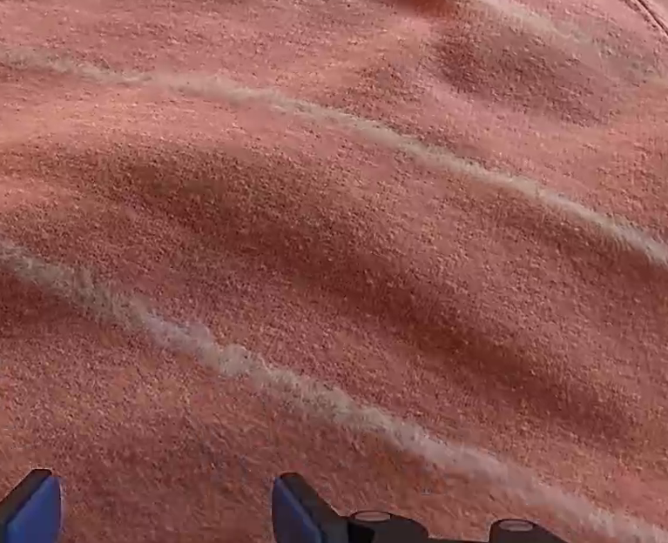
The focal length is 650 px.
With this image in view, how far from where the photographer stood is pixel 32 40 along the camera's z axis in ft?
0.806

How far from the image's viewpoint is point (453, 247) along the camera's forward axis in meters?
0.201

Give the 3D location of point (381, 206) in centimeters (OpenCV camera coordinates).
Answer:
(1.6, -2.0, 20.5)

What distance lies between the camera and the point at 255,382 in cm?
18.2

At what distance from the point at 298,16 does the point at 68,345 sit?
15.6cm

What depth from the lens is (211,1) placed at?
253 mm

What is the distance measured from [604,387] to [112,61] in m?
0.211

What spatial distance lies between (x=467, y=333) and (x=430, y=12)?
13.2cm

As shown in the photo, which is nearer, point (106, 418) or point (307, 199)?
point (106, 418)

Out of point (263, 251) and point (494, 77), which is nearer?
point (263, 251)

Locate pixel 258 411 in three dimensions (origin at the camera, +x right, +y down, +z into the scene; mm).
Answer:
(-21, 39, 178)

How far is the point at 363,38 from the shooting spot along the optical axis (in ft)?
0.786

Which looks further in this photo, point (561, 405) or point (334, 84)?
point (334, 84)

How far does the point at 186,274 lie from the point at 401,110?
0.308 ft

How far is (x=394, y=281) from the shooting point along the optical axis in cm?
19.5

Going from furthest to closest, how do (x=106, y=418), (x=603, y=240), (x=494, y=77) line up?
(x=494, y=77)
(x=603, y=240)
(x=106, y=418)

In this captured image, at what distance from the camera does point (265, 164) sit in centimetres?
20.9

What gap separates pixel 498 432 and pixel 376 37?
0.148m

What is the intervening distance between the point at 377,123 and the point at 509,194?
0.164ft

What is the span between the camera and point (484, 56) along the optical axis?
0.235 metres

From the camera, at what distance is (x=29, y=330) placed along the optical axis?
0.186 meters

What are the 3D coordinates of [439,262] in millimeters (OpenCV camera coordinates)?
(33, -3, 198)

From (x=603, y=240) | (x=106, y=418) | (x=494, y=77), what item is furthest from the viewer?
(x=494, y=77)
